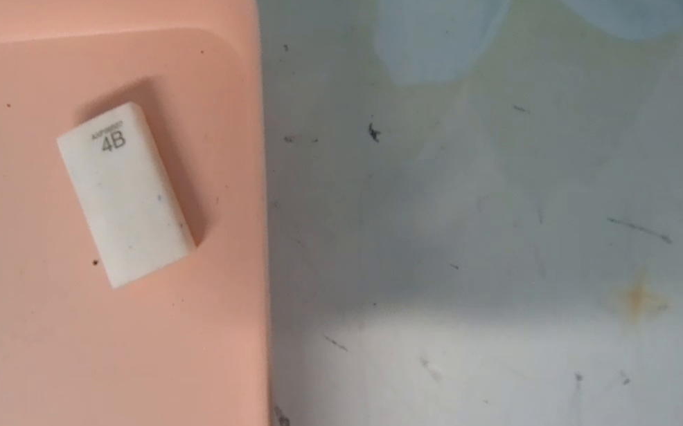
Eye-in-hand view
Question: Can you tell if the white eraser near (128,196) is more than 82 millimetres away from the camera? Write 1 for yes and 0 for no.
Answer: 1

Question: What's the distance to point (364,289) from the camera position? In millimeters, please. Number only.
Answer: 143

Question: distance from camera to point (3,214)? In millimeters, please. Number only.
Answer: 134

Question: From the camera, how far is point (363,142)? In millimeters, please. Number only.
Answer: 144

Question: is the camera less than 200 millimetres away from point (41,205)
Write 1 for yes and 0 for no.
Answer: 1

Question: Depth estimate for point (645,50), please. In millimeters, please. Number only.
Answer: 149

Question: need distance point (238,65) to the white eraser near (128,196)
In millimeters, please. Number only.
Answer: 51

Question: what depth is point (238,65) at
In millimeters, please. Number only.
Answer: 141

